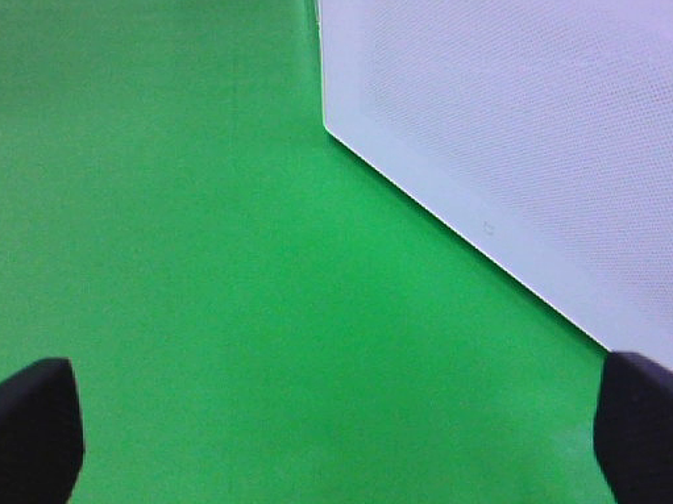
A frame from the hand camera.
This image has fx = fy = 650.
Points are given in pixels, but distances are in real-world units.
1. Please determine how far apart pixel (304, 474) and pixel (393, 503) are. No need to be exact. Tell me briefly.
Straight line: 52 mm.
2. How far does the camera sit from pixel (393, 503)? No need to be exact. Tell me briefly.
The camera is 365 mm from pixel (393, 503).
3. Pixel (441, 103) and pixel (444, 205): distance? No need to be exact. Tell me briefly.
About 85 mm, straight-line.
4. Could you work out the distance between pixel (294, 282) and pixel (448, 48)? No need to be exact. Tell me briefly.
They're about 188 mm apart.
5. Does the camera see pixel (444, 205) from a shorter distance than pixel (448, 48)? Answer yes or no.
No.
6. What's the distance to pixel (304, 474) from the camera position? No need to be exact. Tell me briefly.
Roughly 376 mm from the viewpoint.
